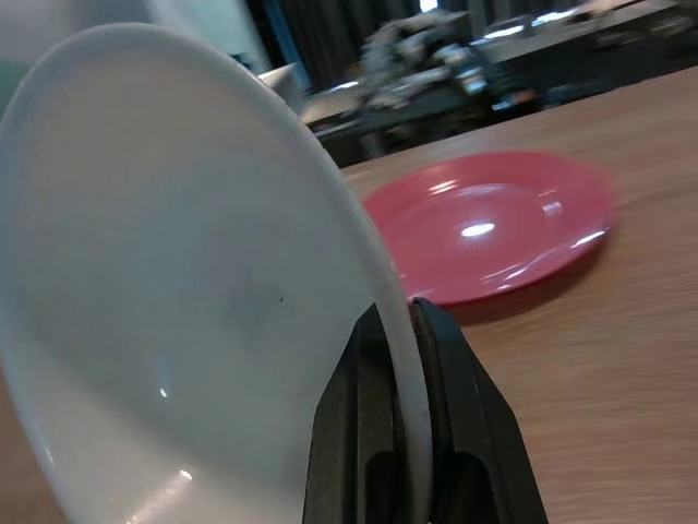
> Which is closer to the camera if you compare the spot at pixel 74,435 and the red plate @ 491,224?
The spot at pixel 74,435.
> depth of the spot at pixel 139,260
14.2 cm.
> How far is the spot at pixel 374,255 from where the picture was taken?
6.8 cm.
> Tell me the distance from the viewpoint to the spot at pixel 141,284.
14.6 cm.
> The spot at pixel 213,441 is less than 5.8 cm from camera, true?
Nope.
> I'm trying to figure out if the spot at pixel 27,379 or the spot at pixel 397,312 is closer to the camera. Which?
The spot at pixel 397,312.
